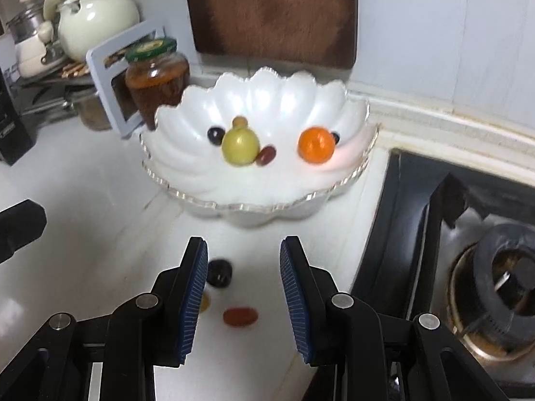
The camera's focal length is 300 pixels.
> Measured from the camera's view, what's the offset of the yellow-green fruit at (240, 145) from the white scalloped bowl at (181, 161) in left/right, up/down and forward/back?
right 7.7cm, up 1.8cm and back 2.7cm
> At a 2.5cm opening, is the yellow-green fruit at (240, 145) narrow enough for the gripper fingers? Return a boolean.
false
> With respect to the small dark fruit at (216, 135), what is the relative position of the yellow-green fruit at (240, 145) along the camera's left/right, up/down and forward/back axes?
right 3.4cm, down 1.8cm and back 5.1cm
